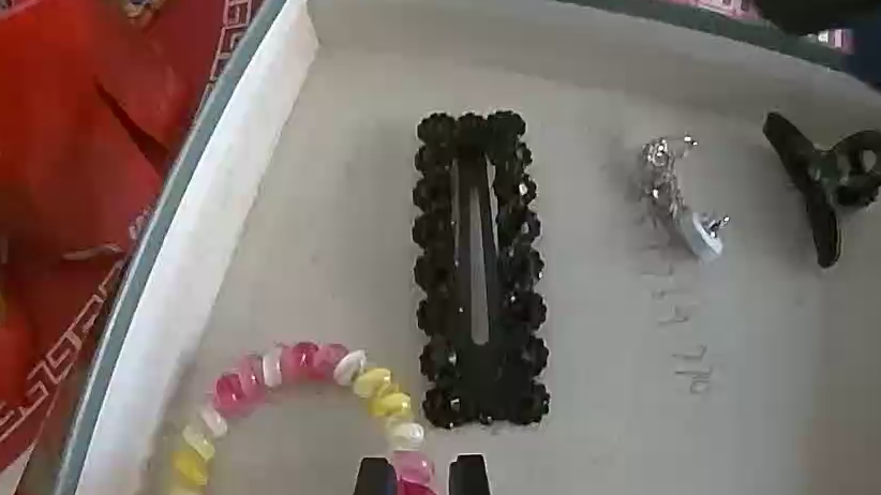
Input: To push the long black hair clip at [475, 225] closer to the silver charm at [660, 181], which way in the camera image should the gripper shove it, left or right?
Output: right
Input: If the long black hair clip got shoved away from the silver charm, would it move to the right from the camera's view?
Output: no
